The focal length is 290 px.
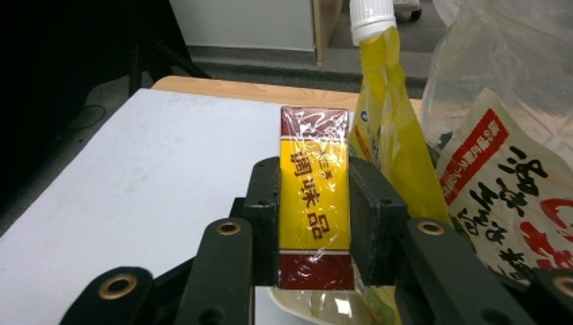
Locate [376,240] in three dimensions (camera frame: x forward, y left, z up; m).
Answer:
(0.077, -0.024, -0.020)

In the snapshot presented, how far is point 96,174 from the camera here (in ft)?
1.266

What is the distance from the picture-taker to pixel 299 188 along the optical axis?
0.100m

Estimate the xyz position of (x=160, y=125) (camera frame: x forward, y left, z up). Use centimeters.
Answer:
(42.8, 18.3, 5.5)

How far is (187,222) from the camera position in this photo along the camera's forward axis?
322 millimetres

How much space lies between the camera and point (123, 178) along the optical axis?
375 millimetres

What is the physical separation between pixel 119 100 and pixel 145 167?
4.534 feet

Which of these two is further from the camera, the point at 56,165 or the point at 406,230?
the point at 56,165

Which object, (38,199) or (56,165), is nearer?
(38,199)

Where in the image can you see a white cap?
[372, 16]

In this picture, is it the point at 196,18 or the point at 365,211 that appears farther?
the point at 196,18

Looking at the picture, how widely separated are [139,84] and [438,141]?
143.9 cm

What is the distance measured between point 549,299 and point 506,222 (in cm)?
9.5

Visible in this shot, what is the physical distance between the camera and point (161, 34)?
4.280 ft

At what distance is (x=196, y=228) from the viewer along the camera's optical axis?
0.315m

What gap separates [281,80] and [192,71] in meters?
0.428

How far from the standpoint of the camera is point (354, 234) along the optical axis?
0.299ft

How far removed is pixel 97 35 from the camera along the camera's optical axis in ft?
4.377
